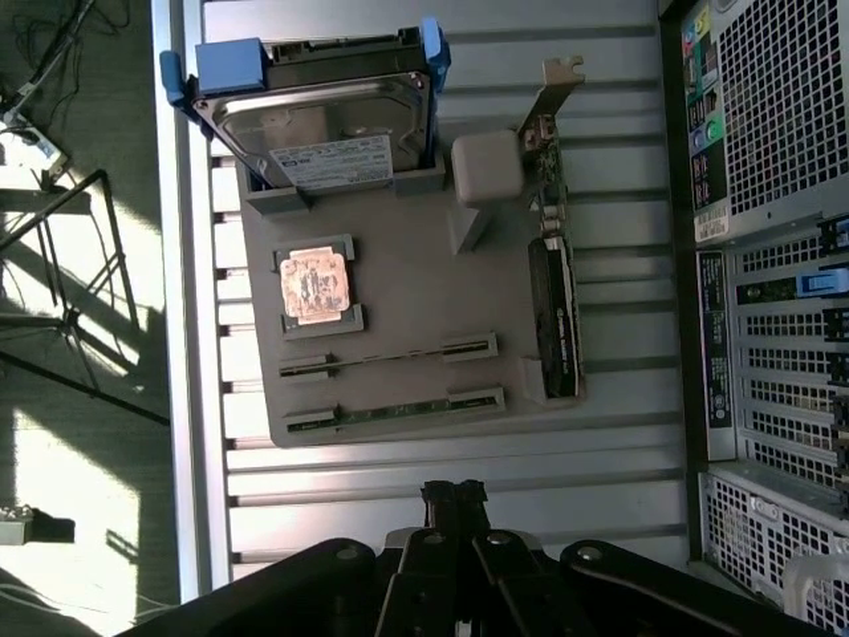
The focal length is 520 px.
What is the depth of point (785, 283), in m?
0.296
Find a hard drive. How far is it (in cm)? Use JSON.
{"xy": [324, 126], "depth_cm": 24.5}
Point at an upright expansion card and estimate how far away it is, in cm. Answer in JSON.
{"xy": [555, 312], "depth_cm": 28.8}
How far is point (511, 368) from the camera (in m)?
0.359
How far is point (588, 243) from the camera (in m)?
0.369
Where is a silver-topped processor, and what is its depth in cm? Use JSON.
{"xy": [317, 285], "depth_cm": 34.6}
